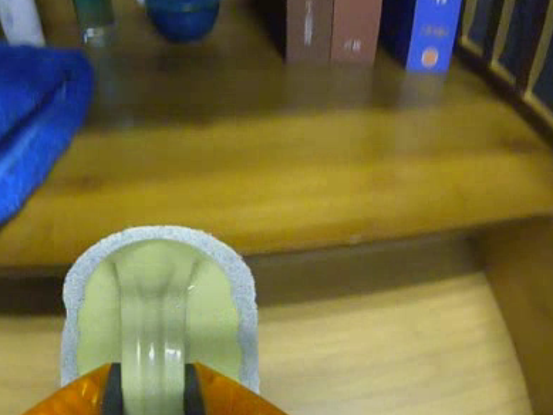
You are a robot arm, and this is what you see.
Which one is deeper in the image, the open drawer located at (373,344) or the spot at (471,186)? The open drawer located at (373,344)
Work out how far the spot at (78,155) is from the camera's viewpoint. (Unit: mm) About 266 millimetres
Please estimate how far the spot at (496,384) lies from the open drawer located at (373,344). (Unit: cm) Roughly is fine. About 10 centimetres
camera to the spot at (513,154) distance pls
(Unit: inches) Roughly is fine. About 11 inches
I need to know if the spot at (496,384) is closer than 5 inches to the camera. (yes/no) No
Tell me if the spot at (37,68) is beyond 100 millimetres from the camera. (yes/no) Yes
